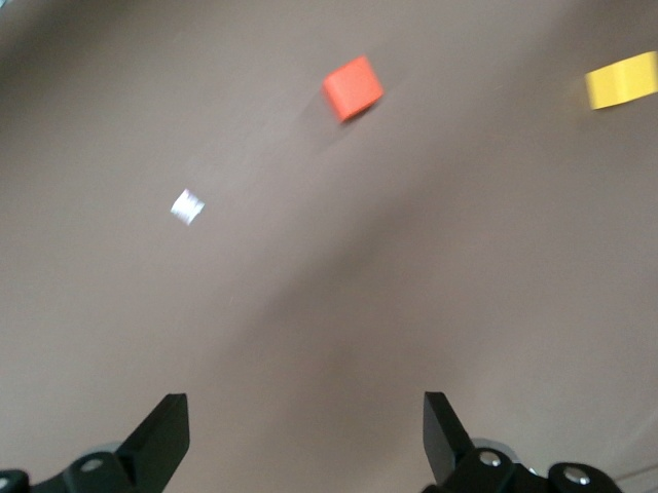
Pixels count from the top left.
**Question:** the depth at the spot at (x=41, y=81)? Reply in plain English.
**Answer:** 45.1 centimeters or so.

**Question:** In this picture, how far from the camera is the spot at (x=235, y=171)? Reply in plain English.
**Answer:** About 49.4 centimeters.

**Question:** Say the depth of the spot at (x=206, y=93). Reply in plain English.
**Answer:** Its depth is about 47.5 centimeters.

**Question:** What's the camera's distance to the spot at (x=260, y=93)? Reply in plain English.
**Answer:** It's about 48.2 centimeters away.

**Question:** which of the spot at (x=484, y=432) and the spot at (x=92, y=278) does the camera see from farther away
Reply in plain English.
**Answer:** That's the spot at (x=484, y=432).

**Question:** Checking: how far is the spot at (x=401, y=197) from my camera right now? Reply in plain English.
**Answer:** It's 52.5 centimeters away.

